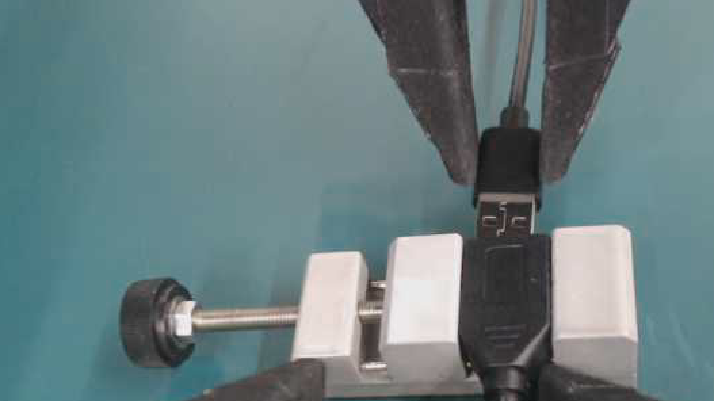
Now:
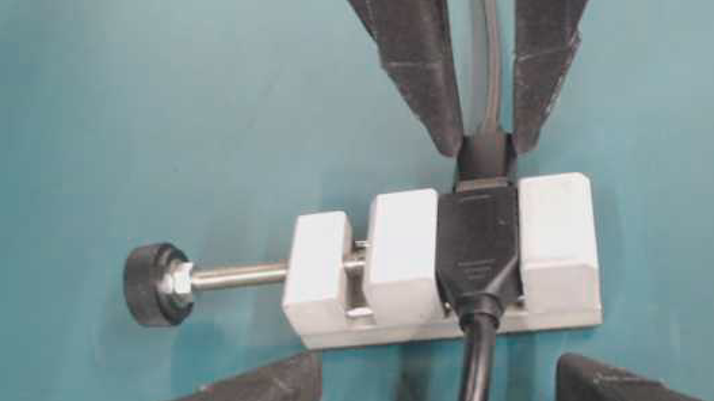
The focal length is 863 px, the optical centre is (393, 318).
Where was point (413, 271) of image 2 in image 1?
moved
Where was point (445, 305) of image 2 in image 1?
moved
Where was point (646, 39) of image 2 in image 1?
out of view
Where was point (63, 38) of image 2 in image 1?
out of view
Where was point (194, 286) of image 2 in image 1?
moved
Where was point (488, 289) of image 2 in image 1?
moved
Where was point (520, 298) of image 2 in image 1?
moved
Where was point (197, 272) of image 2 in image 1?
moved
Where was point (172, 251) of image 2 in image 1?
moved
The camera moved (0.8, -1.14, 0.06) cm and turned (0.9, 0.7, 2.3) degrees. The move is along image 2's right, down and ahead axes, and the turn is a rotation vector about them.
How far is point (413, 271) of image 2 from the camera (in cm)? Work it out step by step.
In image 1: it moved, so can't triangulate
Depth by eye ≈ 15.9 cm
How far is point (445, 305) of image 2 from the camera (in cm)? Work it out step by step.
In image 1: it moved, so can't triangulate
Depth by eye ≈ 16.6 cm
